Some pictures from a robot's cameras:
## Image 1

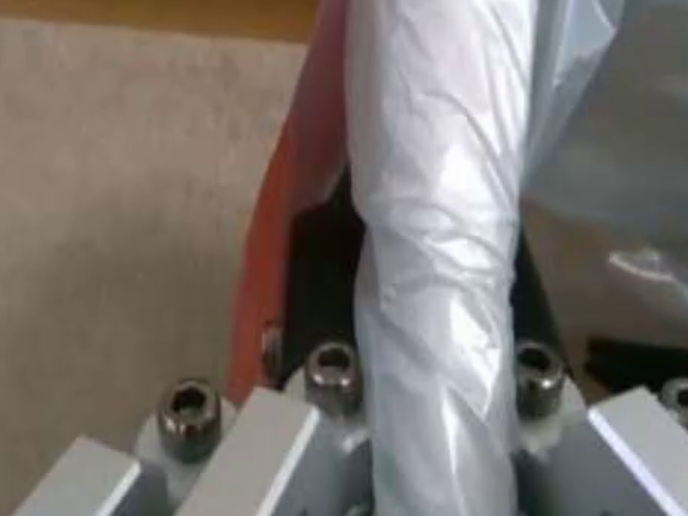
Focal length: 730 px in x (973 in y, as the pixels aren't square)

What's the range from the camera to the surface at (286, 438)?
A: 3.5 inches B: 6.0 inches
A
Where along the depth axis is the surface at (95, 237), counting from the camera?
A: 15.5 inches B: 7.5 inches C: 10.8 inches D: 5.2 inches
A
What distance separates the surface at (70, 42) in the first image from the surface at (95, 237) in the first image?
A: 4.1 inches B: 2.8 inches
A
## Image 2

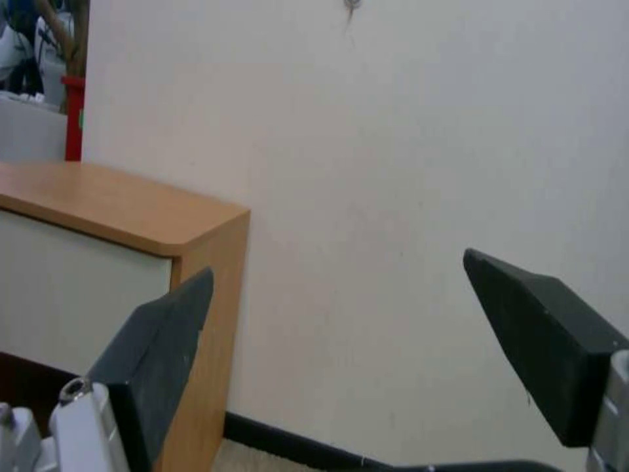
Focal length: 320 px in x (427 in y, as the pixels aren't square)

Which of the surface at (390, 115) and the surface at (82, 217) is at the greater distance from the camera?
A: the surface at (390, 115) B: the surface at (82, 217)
A
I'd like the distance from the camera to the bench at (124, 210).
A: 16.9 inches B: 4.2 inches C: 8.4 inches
A
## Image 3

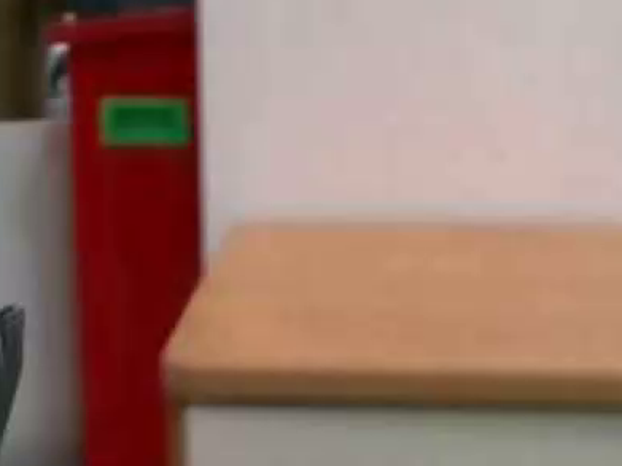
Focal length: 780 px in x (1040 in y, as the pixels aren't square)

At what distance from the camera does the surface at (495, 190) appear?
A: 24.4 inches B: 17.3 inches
A
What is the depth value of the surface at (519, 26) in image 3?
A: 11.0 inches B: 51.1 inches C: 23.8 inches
C
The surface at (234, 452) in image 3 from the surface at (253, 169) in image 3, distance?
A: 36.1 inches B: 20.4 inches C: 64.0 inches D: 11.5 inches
D
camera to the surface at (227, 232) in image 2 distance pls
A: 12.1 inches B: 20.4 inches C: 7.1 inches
B
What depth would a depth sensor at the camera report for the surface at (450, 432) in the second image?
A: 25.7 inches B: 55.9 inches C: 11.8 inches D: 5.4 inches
A
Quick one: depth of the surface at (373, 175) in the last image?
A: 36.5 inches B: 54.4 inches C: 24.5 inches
C
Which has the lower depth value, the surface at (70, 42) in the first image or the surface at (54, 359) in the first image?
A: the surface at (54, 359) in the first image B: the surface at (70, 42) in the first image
A
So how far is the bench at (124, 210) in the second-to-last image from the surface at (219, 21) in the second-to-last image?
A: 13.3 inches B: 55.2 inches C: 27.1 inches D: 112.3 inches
A
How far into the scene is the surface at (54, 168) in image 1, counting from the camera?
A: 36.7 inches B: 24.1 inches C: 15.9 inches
C
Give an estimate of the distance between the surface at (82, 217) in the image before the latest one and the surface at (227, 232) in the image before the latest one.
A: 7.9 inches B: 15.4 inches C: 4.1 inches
A
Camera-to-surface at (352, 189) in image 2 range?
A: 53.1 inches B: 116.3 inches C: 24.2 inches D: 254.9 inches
C
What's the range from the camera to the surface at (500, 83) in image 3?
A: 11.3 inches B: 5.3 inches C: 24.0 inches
C
